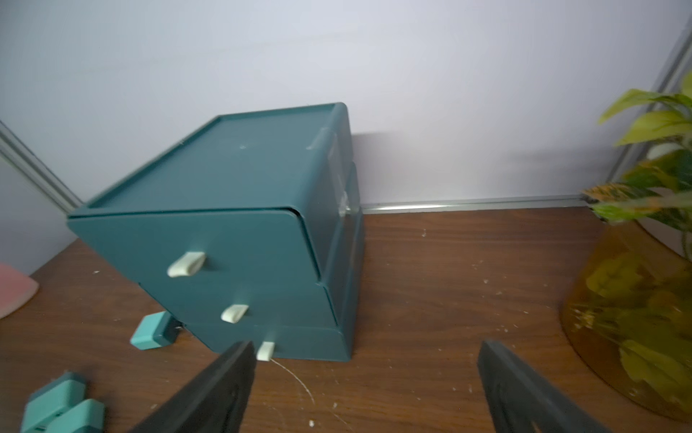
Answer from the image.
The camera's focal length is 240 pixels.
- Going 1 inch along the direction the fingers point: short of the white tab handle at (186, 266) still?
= Yes
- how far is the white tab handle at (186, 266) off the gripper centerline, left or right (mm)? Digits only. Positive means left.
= 123
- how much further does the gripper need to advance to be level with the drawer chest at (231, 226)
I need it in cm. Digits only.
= 8.7
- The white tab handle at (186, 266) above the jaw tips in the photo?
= Yes
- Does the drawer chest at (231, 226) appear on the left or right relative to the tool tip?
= left
